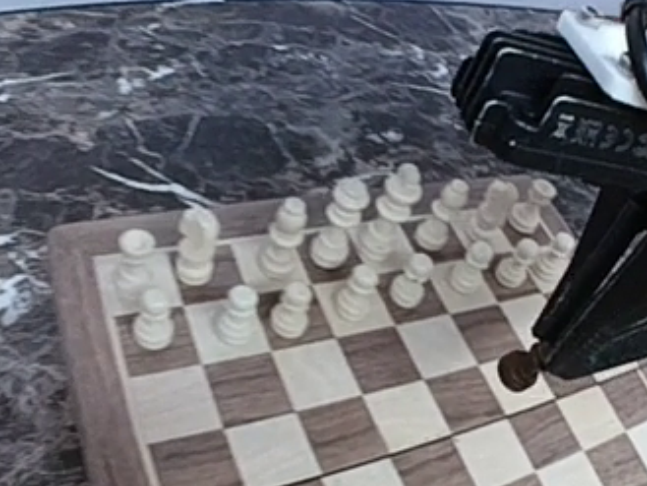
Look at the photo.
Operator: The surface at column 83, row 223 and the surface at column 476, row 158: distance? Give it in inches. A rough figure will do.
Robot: About 11 inches, straight-line.
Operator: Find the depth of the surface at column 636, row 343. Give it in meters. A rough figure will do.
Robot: 0.21 meters, roughly.
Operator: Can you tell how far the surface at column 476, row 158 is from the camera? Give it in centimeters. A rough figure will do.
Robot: 45 centimeters or so.
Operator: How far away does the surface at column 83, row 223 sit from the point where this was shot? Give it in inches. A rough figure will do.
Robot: Close to 12 inches.
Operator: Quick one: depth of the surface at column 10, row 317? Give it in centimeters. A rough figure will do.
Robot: Its depth is about 29 centimeters.
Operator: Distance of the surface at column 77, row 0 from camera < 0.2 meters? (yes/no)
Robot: No.
